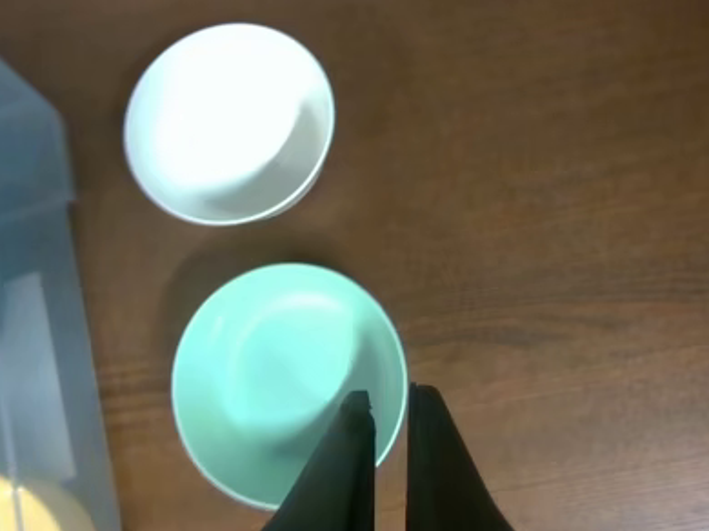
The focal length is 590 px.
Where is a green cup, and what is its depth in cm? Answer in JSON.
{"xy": [291, 342], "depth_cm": 34.5}
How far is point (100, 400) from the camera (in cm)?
35.0
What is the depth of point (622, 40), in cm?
37.8
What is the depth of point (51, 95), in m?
0.403
